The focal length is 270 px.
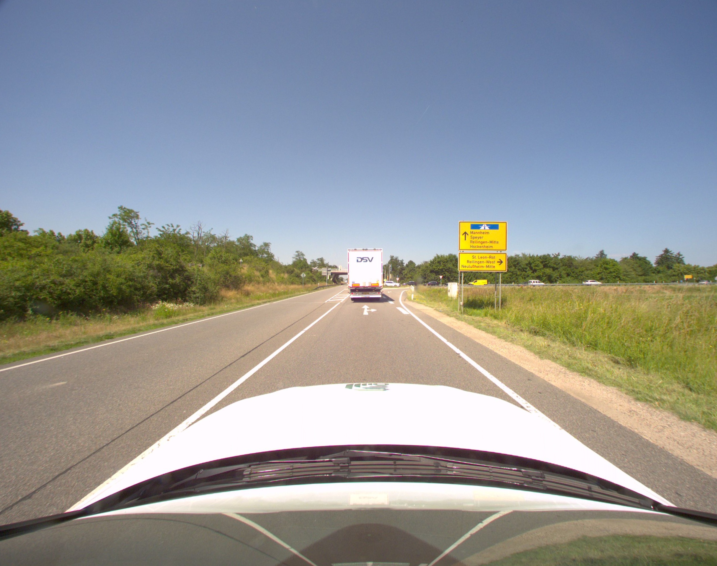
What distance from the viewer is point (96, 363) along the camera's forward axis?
537 cm

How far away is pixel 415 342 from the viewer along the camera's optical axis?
6723mm

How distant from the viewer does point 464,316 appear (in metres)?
11.5

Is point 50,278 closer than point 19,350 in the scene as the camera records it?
No

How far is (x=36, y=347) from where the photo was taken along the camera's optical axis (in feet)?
21.6

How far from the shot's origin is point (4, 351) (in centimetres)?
668

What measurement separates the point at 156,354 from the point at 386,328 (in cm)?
592

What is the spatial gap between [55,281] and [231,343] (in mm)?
9989

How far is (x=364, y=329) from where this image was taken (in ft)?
28.6

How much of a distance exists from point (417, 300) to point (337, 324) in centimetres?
1275

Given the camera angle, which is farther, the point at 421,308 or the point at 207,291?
the point at 207,291

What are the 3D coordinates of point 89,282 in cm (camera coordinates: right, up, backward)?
(-1185, -2, -1159)

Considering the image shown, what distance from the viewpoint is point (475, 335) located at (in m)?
7.98

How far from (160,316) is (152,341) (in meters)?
6.17

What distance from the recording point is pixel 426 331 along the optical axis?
26.9ft

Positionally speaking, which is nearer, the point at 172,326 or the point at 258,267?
the point at 172,326

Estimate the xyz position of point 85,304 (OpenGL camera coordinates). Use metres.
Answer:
(-12.12, -0.98, -11.70)

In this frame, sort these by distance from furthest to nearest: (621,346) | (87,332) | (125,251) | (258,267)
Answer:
(258,267)
(125,251)
(87,332)
(621,346)

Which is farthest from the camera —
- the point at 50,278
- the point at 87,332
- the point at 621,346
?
the point at 50,278

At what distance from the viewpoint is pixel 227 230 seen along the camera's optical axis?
185 feet

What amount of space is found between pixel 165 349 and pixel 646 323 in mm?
11437

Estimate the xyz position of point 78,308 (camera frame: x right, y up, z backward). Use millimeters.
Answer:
(-12466, -1161, -11747)

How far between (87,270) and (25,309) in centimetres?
256
